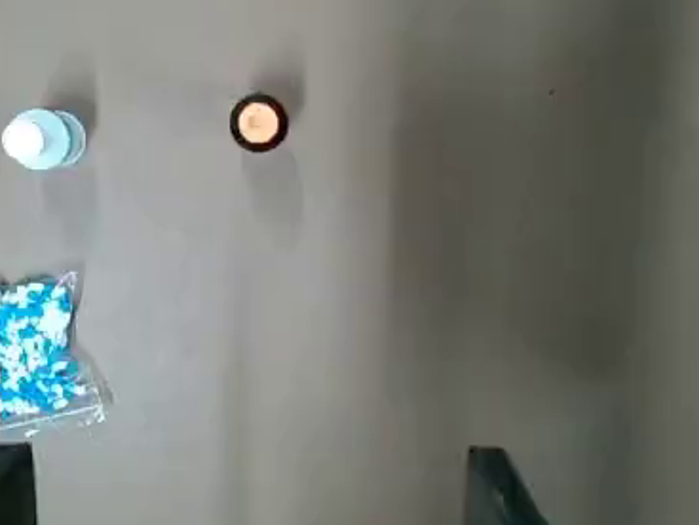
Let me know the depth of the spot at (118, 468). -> around 0.653 metres
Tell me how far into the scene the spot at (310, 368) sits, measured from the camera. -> around 0.659 metres
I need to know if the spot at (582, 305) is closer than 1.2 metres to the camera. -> yes
